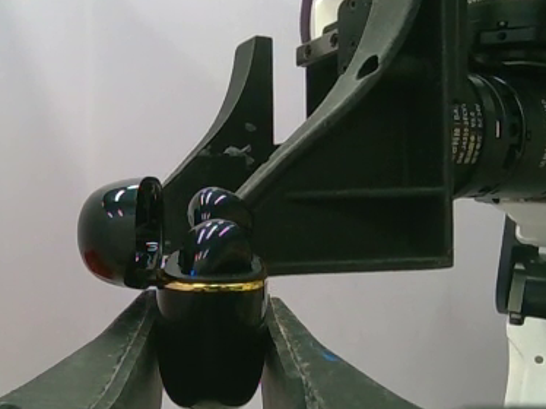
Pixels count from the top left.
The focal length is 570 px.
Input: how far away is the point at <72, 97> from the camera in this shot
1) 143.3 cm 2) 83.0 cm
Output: 2
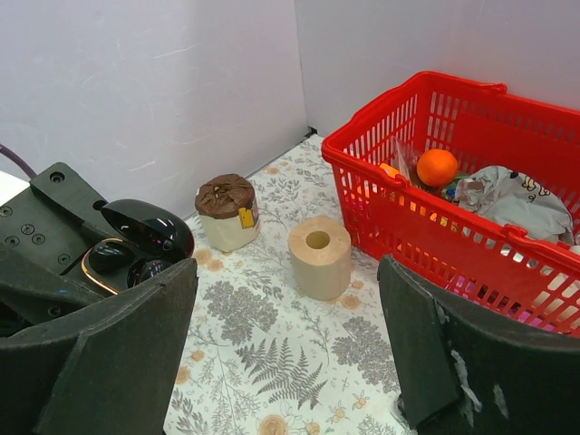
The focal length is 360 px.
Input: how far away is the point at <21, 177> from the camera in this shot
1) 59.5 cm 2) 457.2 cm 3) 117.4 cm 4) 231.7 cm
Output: 1
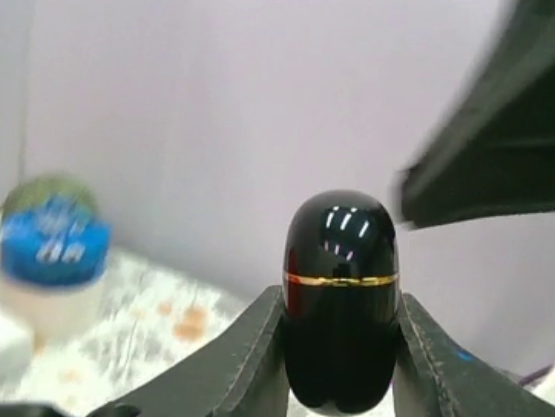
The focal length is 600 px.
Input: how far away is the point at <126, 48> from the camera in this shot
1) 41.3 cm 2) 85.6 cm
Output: 2
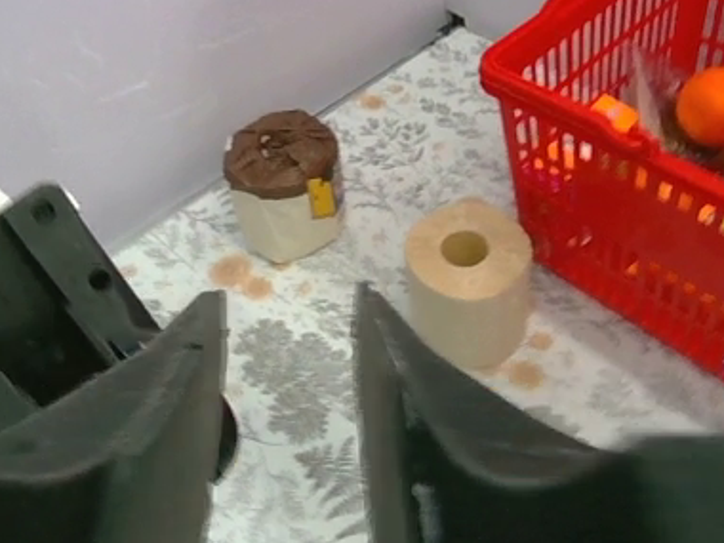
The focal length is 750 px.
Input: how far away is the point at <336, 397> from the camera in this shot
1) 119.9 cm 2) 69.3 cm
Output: 2
